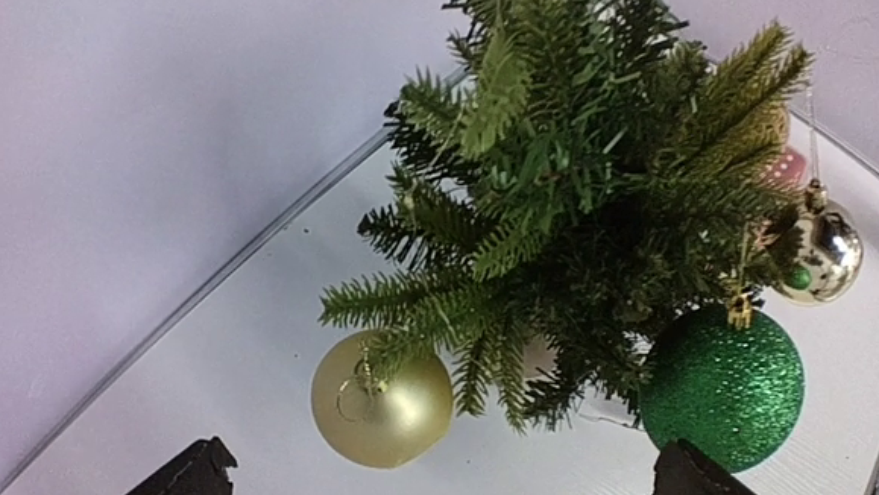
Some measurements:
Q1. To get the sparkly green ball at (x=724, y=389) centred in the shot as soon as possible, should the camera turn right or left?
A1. Right

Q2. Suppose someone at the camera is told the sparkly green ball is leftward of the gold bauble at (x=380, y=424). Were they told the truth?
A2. No

